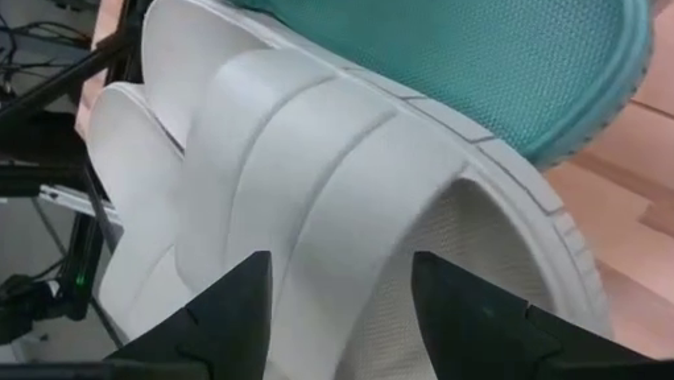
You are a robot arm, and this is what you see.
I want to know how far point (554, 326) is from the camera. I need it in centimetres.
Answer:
Approx. 6.9 cm.
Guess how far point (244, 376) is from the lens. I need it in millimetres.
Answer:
Approx. 76 mm.
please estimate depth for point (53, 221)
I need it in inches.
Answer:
Approx. 118.1 in.
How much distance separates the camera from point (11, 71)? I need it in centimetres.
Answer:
Approx. 139.3 cm.
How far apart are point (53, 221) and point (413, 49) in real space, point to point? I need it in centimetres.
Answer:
Approx. 354.7 cm.
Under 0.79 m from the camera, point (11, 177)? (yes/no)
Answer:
Yes.
